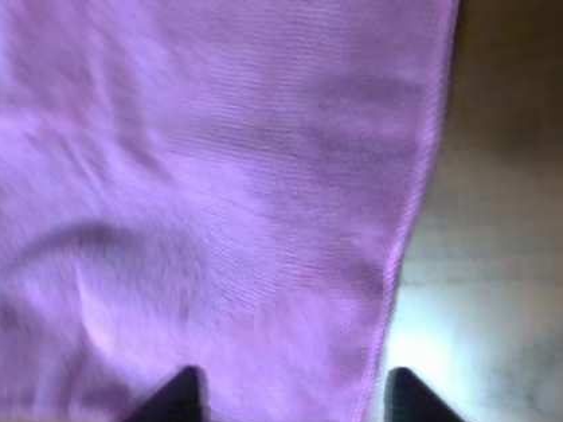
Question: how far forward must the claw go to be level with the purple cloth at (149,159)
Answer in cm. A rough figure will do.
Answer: 12 cm

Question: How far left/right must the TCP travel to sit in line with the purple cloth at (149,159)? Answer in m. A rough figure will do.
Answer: left 0.06 m

